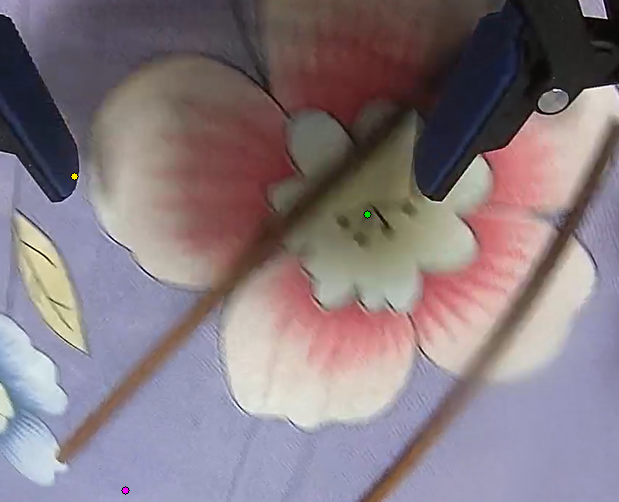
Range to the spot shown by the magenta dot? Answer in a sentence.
The spot shown by the magenta dot sits 195 millimeters from the camera.
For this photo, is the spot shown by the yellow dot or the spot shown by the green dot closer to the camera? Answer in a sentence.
Looking at the spot shown by the yellow dot and the spot shown by the green dot, the camera sits closer to the spot shown by the yellow dot.
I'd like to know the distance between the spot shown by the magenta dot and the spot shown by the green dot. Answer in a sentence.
The distance of the spot shown by the magenta dot from the spot shown by the green dot is about 182 millimeters.
